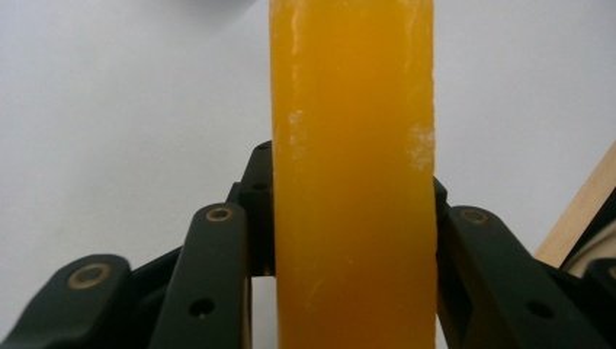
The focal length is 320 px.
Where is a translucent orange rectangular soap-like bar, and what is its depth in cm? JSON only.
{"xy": [352, 45], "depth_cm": 6.9}
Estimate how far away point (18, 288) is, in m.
0.166
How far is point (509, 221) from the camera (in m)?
0.200
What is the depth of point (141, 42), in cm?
19.2
